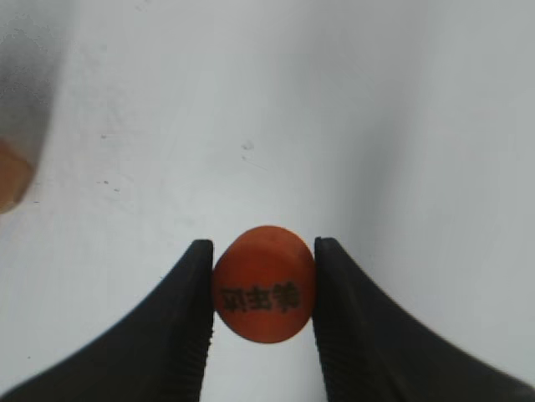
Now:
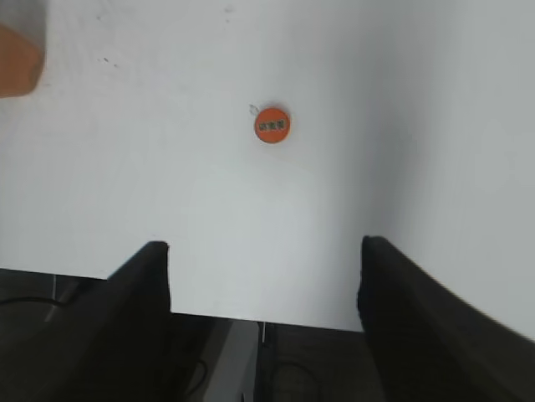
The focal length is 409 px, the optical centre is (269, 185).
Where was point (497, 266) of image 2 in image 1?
out of view
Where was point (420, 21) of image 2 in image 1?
[443, 188]
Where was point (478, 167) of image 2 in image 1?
[487, 338]
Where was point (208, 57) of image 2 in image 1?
[222, 196]
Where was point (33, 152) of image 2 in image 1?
[12, 275]
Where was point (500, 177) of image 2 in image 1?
[507, 350]
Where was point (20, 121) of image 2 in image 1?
out of view
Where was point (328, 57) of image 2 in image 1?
[348, 211]
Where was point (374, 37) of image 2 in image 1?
[397, 197]
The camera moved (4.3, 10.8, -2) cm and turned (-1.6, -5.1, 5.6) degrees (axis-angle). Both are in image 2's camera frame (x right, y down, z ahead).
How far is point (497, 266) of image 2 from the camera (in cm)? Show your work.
Same point in image 1: out of view, so can't triangulate
Depth by eye ≈ 34.1 cm
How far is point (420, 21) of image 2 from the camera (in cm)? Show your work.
Same point in image 1: (443, 188)
Lens distortion: small
Corrected for the turn = (443, 188) rotated by (1.6, 5.1, -5.6) degrees = (487, 157)
Parallax in y = 157 − 21 = 136 px
Pixels from centre = 157 − 185 = -28 px
Depth = (focal length × move down − pixels from centre × move ahead) / parallax = (409 × 10.8 − (-28) × (-2)) / 136 = (4417.2 − 56) / 136 = 4361.2 / 136 = 32.1 cm
